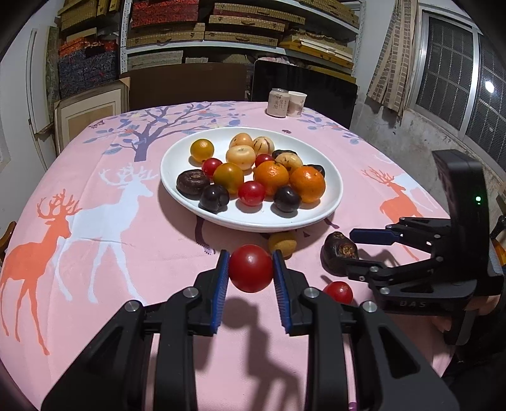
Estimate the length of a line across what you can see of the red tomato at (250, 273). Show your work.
True span ≈ 3.0 cm
Opposite edges: (250, 244), (250, 293)
Apparent span = 293 - 244 = 49 px
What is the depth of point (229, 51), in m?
1.07
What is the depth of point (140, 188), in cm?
24.5
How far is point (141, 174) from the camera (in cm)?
26.8
